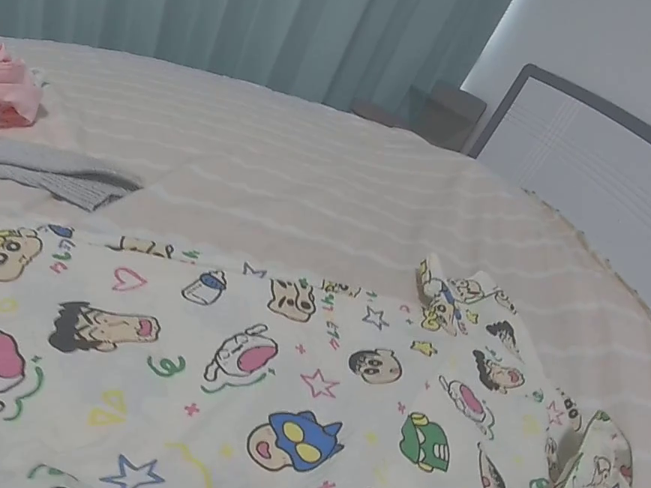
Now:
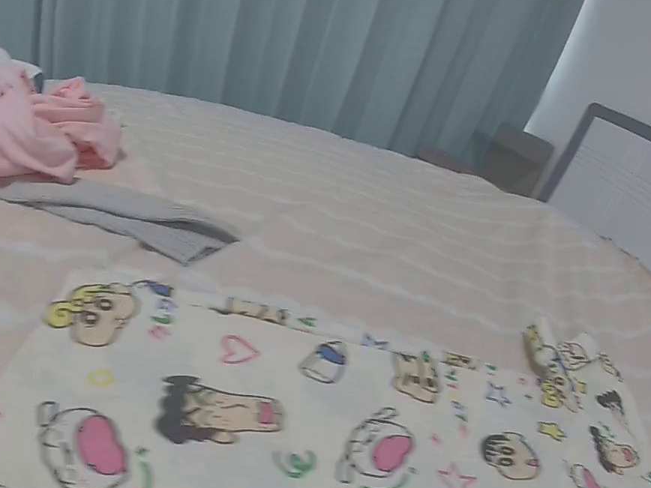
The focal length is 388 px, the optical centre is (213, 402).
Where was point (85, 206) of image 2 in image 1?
[3, 163]
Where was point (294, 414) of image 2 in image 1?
[170, 329]
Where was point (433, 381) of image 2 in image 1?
[308, 303]
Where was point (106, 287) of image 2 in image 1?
[14, 231]
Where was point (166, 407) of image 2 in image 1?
[59, 325]
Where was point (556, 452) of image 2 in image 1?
[430, 367]
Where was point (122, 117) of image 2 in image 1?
[47, 75]
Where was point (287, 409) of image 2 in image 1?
[165, 325]
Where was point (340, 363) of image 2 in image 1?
[220, 288]
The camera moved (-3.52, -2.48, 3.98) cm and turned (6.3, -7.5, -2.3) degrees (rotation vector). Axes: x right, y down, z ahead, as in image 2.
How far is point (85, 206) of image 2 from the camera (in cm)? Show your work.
Match in image 1: (3, 163)
Lens distortion: too large to triangulate
Estimated depth ≈ 29.9 cm
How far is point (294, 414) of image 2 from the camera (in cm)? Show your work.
Match in image 1: (170, 329)
Lens distortion: small
Corrected for the turn = (170, 329) rotated by (-6.3, 7.5, 2.3) degrees = (223, 372)
Shift in x = 223 - 294 = -71 px
Pixels from centre = 223 - 213 = 10 px
Depth = (focal length × move right - pixels from centre × move ahead) / shift = (388 × (-3.52) - 10 × 3.98) / (-71) = (-1365.76 - 39.8) / (-71) = -1405.56 / (-71) = 19.8 cm
